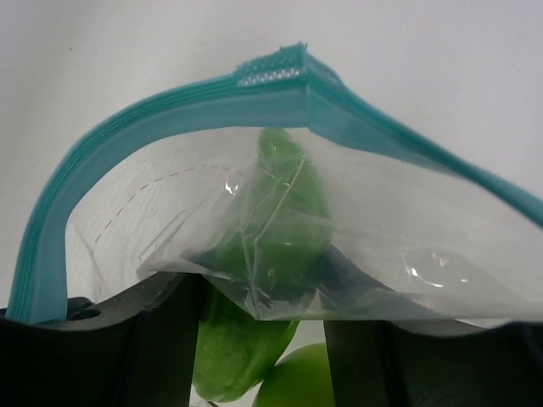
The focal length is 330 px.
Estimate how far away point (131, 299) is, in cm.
8.5
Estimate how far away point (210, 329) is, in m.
0.127
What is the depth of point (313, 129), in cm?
25.8
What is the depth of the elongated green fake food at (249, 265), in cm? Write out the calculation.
True span ≈ 4.1 cm
Edge pixels: (211, 254), (315, 285)
Span in pixels = √((315 − 211)² + (285 − 254)²) = 109 px
Distance = focal length × true span ÷ span in pixels = 330 × 4.1 ÷ 109 = 12.4 cm
